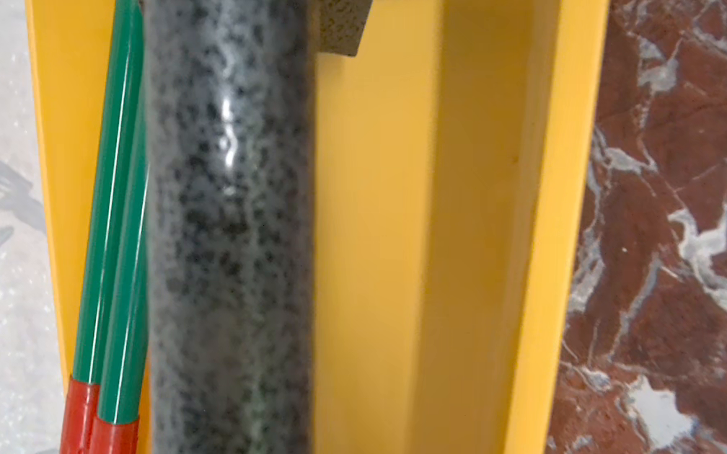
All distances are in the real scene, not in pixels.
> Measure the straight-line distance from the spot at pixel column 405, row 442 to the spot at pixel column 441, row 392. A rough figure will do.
About 3 cm.
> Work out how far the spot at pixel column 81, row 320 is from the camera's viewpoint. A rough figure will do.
About 23 cm.
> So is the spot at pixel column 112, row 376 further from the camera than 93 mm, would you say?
Yes.
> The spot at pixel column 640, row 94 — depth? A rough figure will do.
About 18 cm.
